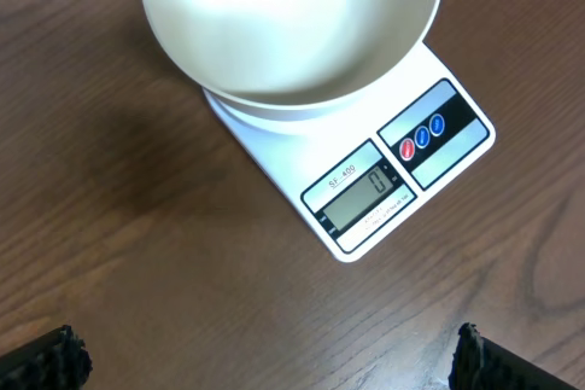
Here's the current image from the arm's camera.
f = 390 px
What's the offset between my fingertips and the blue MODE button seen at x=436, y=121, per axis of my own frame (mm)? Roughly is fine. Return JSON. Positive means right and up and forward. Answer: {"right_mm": 121, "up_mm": 9, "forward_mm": 220}
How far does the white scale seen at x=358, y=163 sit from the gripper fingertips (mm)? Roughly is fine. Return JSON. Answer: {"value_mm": 214}
